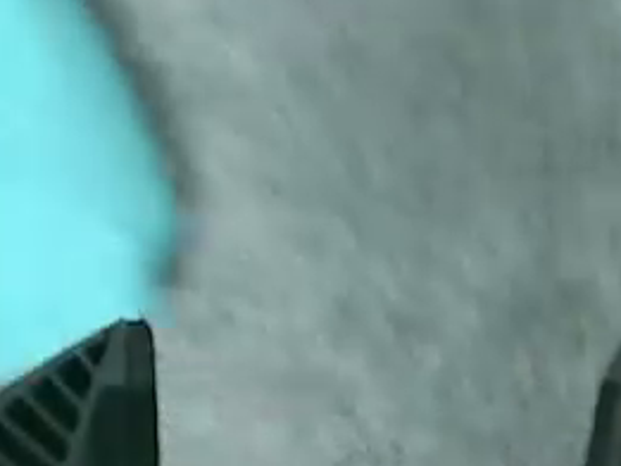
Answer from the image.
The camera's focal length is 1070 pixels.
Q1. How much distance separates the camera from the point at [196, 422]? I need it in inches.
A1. The estimated depth of the point at [196, 422] from the camera is 10.1 inches.

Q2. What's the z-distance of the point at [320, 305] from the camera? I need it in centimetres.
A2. The point at [320, 305] lies at roughly 26.2 centimetres from the camera.

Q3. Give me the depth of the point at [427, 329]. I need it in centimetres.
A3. The distance from the camera to the point at [427, 329] is 26.5 centimetres.

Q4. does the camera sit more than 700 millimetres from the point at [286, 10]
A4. no

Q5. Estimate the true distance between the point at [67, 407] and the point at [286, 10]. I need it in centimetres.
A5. Taking depth into account, the point at [67, 407] and the point at [286, 10] are 16.6 centimetres apart.

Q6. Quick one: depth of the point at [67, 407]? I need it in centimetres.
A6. The estimated depth of the point at [67, 407] from the camera is 11.5 centimetres.

